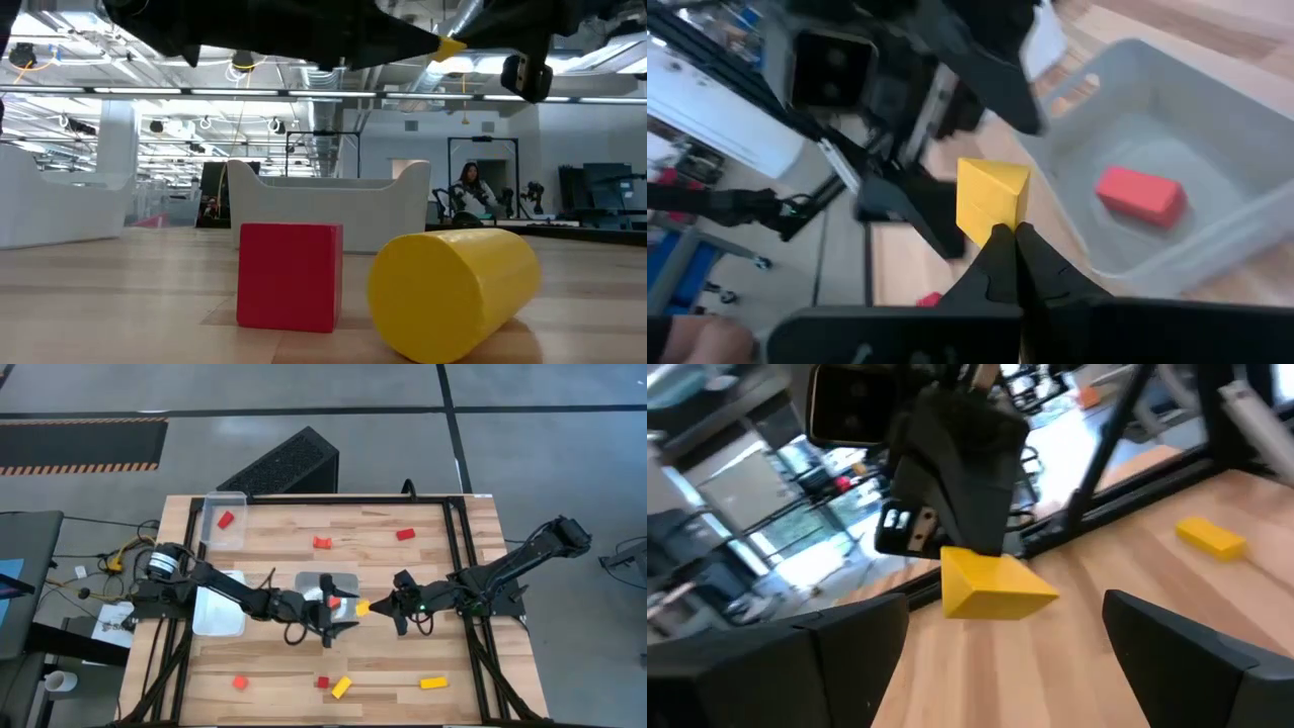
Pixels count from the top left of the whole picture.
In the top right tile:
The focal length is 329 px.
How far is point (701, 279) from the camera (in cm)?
243.8
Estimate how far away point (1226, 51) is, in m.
0.314
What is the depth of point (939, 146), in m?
0.556
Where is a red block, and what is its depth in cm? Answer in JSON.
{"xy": [1140, 194], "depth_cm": 25.8}
